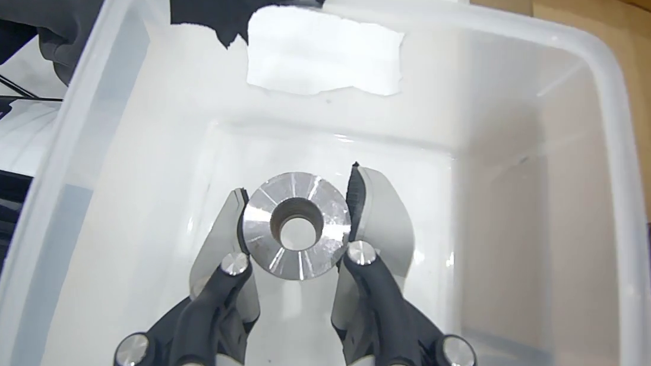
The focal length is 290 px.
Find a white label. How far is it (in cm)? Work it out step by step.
Pixel: (322, 62)
Edges: (248, 47), (399, 58)
Size in pixels = sqrt((399 - 248)^2 + (58 - 47)^2) = 151 px
Real size: about 7.0 cm
Distance from the camera = focal length * real size / size in pixels = 290 * 7.0 / 151 = 13.4 cm
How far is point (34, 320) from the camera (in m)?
0.082
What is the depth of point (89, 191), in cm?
10.1
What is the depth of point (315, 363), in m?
0.162
